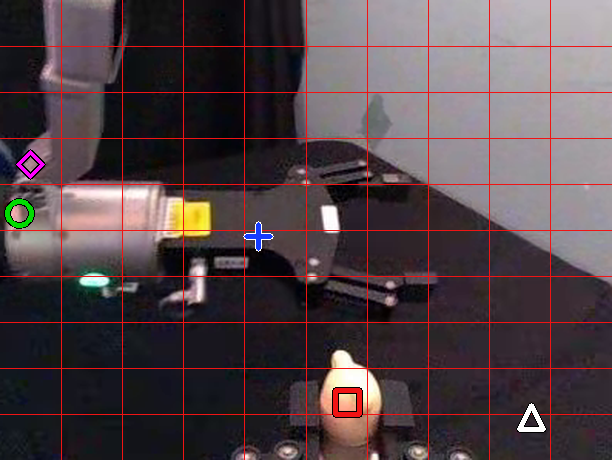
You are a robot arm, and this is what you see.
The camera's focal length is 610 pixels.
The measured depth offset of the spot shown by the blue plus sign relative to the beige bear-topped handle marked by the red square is 181 millimeters.
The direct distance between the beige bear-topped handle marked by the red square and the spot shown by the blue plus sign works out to 188 millimeters.
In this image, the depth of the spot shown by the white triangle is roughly 378 millimeters.
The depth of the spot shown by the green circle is 303 millimeters.
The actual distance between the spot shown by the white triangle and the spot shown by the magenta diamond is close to 322 millimeters.
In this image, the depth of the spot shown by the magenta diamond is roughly 291 millimeters.
